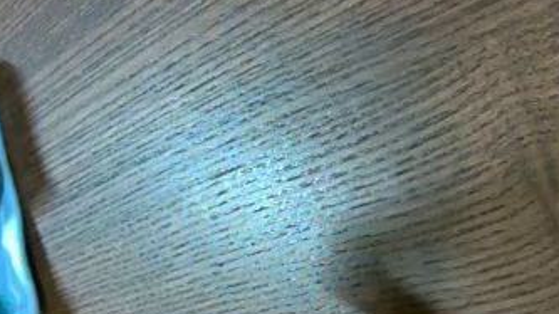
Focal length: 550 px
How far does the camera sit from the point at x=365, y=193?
0.110 m
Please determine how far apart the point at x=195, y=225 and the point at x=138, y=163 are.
0.024 m
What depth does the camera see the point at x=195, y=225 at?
0.140 m
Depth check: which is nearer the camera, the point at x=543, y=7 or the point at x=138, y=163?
The point at x=543, y=7
